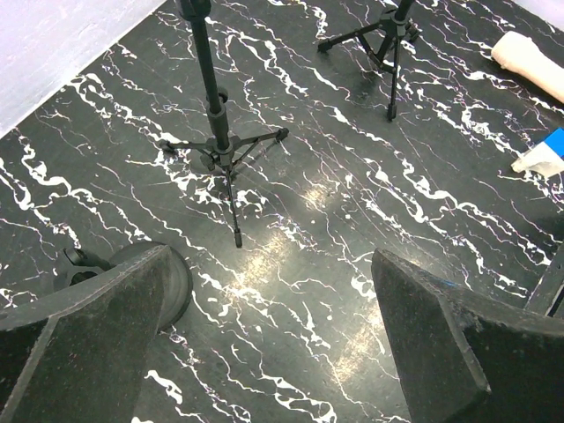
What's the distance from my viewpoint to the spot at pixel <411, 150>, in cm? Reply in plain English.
Somewhere near 50.7 cm.

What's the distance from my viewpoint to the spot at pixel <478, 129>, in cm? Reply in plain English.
Somewhere near 52.3 cm.

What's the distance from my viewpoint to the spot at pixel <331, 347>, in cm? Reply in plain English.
Somewhere near 42.8 cm.

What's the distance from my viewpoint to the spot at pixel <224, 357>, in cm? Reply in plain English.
Somewhere near 41.9 cm.

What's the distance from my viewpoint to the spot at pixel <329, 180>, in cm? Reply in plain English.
Somewhere near 48.8 cm.

